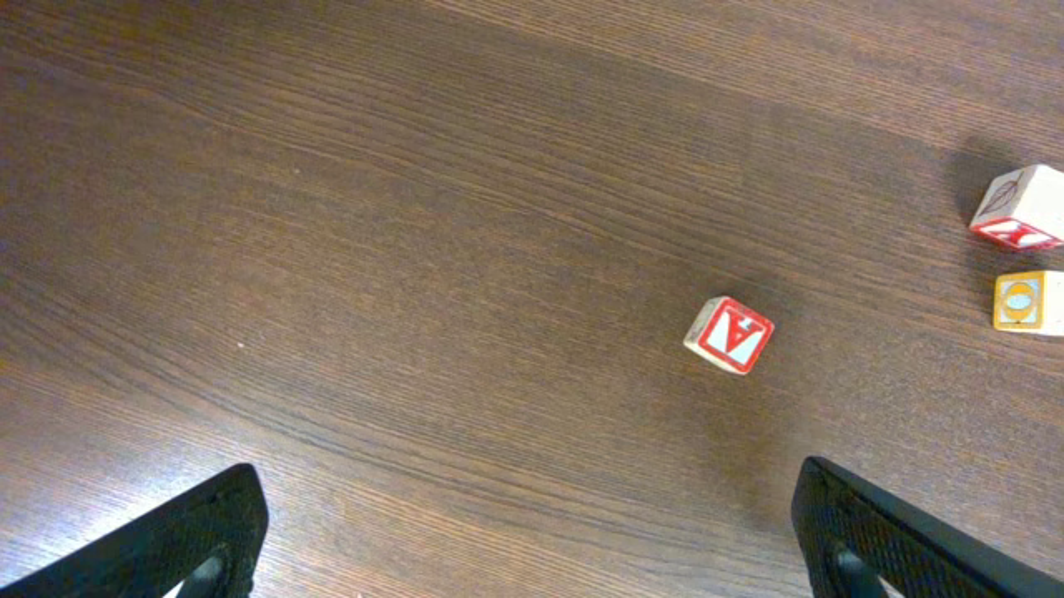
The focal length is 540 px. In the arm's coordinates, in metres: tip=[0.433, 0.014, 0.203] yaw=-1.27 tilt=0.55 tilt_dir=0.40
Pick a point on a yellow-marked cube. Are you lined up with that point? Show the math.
Yellow-marked cube: at (1028, 291)
Spot straight below the gripper: (551, 393)
Offset right in the picture: about 0.243 m
Offset up in the picture: about 0.058 m
Picture right, in the arm's axes = (cos(yaw), sin(yaw)) = (cos(-1.27), sin(-1.27)) = (0.296, -0.955)
Picture up, in the arm's axes = (-sin(yaw), cos(yaw)) = (0.955, 0.296)
Move = offset right * picture right + offset up * picture up = 0.243 * (0.296, -0.955) + 0.058 * (0.955, 0.296) = (0.127, -0.215) m
Target = tip + move = (0.433, 0.014) + (0.127, -0.215) = (0.560, -0.201) m
Distance to move = sqrt(0.127^2 + (-0.215)^2) = 0.250 m
Lined up (within 0.02 m)? 0.250 >= 0.02, so no
